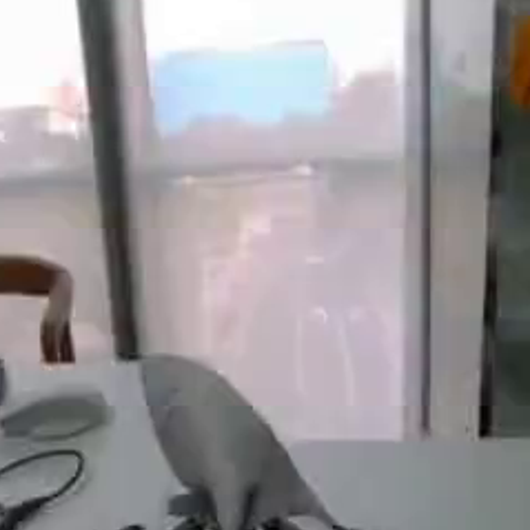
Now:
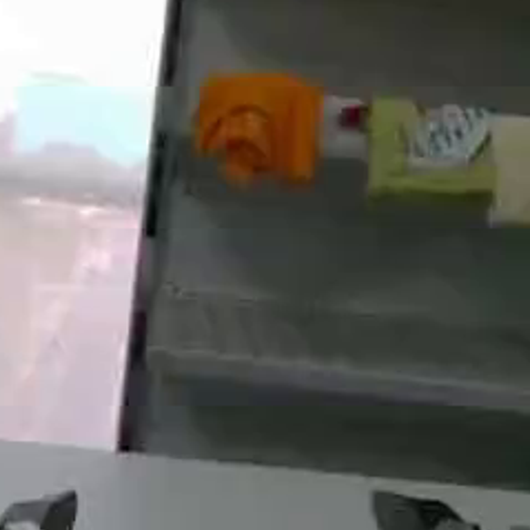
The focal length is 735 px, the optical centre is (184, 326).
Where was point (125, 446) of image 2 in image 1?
[483, 420]
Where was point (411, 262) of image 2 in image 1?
out of view
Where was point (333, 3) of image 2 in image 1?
out of view
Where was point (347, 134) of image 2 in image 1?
out of view
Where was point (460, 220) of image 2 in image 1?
out of view
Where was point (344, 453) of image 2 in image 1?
out of view
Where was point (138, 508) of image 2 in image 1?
out of view
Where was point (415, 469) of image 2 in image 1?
out of view
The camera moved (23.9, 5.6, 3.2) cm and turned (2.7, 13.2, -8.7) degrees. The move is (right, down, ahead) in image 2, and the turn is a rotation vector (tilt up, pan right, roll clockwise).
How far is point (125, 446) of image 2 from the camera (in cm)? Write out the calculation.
Same point in image 1: (483, 420)
Lens distortion: small
With the camera's turn undone = (483, 420) rotated by (-2.7, -13.2, 8.7) degrees = (283, 478)
Parallax in x = 283 - 125 = 158 px
Pixels from centre = 283 - 184 = 99 px
Depth = (focal length × move right - pixels from centre × move ahead) / parallax = (735 × 23.9 - 99 × 3.2) / 158 = (17566.5 - 316.8) / 158 = 17249.7 / 158 = 109.2 cm
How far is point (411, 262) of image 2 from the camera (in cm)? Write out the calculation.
Same point in image 1: out of view, so can't triangulate
Depth ≈ 151.9 cm
